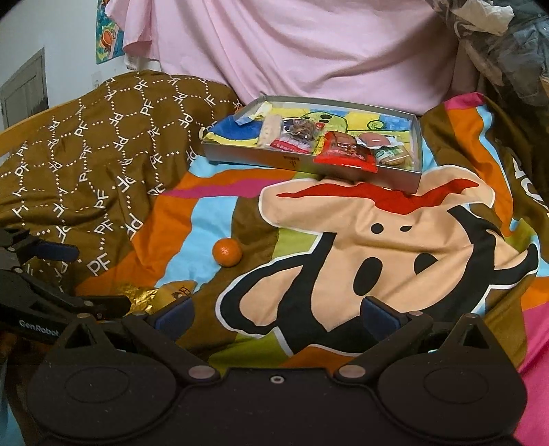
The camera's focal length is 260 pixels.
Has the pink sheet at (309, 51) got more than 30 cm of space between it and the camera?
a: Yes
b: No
a: Yes
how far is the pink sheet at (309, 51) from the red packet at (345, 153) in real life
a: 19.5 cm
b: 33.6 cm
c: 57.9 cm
b: 33.6 cm
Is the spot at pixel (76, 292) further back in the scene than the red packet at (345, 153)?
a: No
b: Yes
a: No
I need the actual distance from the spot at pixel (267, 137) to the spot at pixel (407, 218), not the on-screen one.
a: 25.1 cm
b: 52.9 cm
a: 25.1 cm
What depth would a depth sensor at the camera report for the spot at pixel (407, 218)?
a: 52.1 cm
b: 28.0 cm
b: 28.0 cm
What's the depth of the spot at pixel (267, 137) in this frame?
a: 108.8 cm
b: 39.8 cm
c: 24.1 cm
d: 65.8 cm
b: 39.8 cm
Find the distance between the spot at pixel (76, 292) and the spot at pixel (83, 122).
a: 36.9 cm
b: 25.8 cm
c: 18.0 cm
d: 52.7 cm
a: 36.9 cm
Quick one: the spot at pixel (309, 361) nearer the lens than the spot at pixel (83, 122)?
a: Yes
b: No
a: Yes
